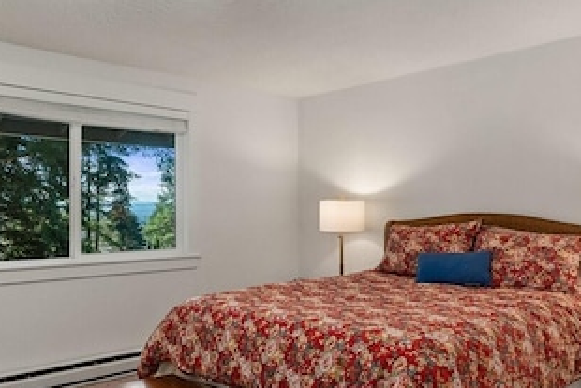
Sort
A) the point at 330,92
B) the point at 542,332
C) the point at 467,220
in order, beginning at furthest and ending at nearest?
the point at 330,92, the point at 467,220, the point at 542,332

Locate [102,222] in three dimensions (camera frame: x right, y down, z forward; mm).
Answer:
(-1442, 219, 4135)

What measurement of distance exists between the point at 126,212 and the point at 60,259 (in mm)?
679

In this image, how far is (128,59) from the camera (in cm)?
393

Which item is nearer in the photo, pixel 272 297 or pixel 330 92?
pixel 272 297

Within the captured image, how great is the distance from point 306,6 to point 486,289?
188cm

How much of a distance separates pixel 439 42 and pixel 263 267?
7.99 ft

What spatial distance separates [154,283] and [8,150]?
4.67 feet

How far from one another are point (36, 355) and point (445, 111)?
3371mm

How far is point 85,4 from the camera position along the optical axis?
9.58ft

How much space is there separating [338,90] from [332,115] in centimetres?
22

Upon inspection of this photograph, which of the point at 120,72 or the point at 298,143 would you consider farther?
the point at 298,143

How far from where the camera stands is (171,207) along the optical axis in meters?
4.56

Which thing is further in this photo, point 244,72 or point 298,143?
point 298,143

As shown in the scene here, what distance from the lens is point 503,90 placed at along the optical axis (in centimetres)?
394

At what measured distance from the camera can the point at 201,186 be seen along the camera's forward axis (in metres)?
4.55

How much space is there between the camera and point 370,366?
193 centimetres

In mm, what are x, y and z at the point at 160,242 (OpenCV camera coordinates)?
(-1080, 407, 4481)

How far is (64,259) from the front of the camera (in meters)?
3.80

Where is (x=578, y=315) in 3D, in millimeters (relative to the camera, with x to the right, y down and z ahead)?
(1449, 626, 2874)

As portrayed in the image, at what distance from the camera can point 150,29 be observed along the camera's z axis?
10.8 ft

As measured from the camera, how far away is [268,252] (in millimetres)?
5092

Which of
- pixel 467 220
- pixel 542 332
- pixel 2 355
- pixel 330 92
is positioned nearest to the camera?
pixel 542 332
